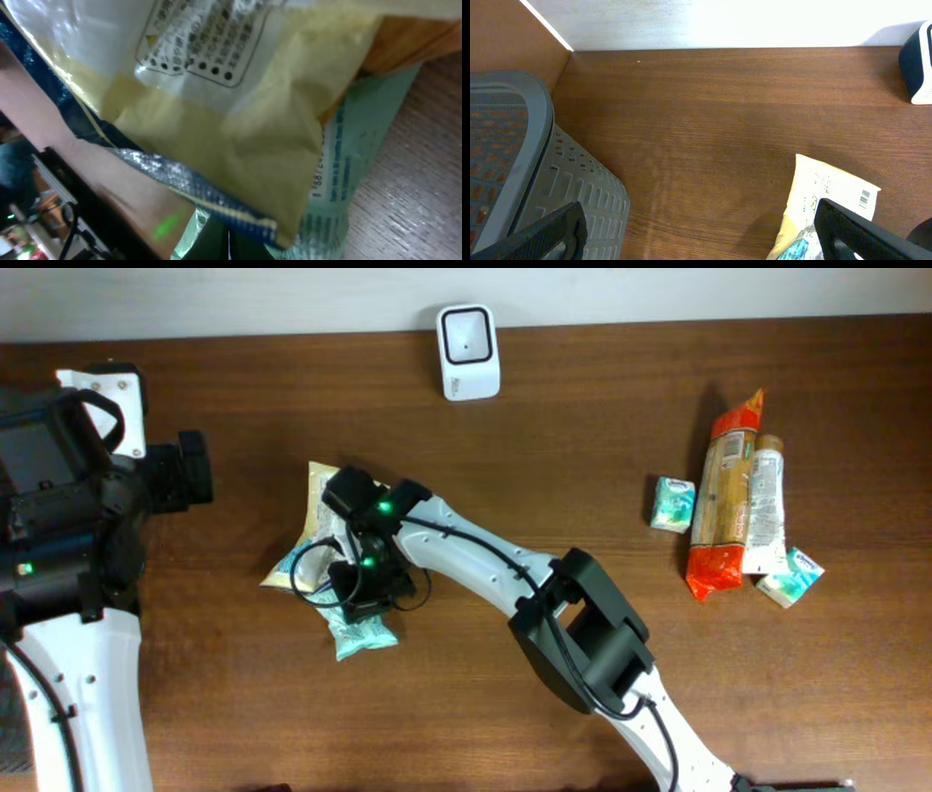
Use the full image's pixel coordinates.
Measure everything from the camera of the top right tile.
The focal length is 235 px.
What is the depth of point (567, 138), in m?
0.254
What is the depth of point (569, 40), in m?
0.636
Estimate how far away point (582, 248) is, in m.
0.097
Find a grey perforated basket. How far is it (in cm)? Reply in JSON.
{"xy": [535, 174], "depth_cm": 17.6}
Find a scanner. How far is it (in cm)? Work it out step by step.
Location: (920, 65)
Opposite edges: (915, 32), (915, 103)
Apparent size = 103 − 32 = 71 px
Real size ≈ 13.2 cm
Depth = focal length × real size ÷ apparent size = 235 × 13.2 ÷ 71 = 43.7 cm
